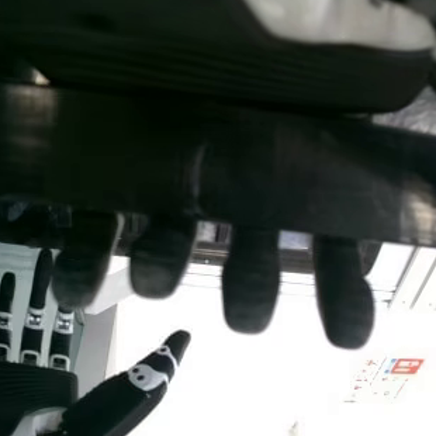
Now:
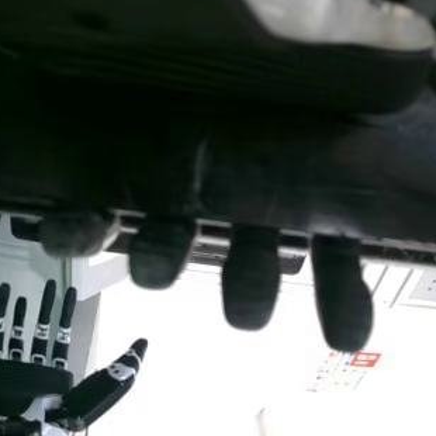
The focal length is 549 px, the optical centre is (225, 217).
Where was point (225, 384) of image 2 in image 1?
[256, 396]
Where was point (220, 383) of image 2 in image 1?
[249, 395]
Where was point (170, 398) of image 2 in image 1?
[196, 413]
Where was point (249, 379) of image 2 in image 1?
[282, 389]
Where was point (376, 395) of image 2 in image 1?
[419, 403]
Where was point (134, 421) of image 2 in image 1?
out of view
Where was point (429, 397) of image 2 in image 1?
out of view
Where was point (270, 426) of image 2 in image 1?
out of view
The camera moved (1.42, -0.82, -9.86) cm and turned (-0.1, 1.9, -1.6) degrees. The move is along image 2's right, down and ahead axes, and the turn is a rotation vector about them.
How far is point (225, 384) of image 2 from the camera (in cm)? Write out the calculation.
Same point in image 1: (256, 396)
Lens distortion: too large to triangulate
Depth by eye ~ 108.7 cm
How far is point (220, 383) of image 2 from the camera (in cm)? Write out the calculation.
Same point in image 1: (249, 395)
Lens distortion: too large to triangulate
Depth by eye ~ 108.4 cm
